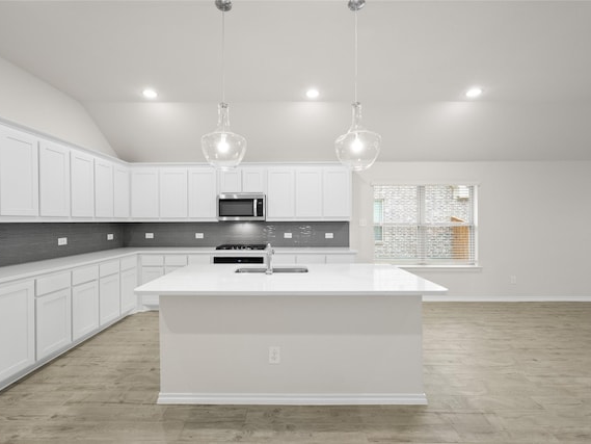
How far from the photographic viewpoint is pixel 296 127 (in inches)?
206

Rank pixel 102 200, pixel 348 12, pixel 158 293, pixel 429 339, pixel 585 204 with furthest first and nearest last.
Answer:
pixel 585 204 > pixel 102 200 > pixel 429 339 > pixel 348 12 > pixel 158 293

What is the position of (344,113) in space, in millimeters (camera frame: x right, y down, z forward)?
(710, -1569, 4991)

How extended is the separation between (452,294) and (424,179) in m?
2.02

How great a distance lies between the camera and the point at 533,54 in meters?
3.64

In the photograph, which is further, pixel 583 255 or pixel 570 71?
pixel 583 255

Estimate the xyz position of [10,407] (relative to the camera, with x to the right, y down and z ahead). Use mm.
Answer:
(-2104, 1368, 2576)

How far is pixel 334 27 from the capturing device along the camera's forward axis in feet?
10.6

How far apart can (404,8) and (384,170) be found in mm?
3092

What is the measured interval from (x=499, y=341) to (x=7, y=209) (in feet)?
16.9

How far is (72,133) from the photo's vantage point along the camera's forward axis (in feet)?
15.4

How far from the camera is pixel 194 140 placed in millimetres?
5515

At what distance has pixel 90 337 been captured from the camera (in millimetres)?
4077

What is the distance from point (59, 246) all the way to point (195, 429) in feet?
11.0

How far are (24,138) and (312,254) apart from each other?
364 cm

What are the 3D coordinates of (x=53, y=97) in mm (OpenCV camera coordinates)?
(-2994, -1543, 4304)

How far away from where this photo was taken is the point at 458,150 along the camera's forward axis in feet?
18.5

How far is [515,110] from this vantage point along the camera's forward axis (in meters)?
4.96

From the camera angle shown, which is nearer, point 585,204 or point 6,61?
point 6,61

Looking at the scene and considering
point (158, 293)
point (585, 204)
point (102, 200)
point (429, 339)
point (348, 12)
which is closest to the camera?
point (158, 293)

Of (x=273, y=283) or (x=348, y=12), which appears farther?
(x=348, y=12)

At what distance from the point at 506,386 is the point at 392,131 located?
12.2 feet

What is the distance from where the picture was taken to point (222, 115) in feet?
8.64
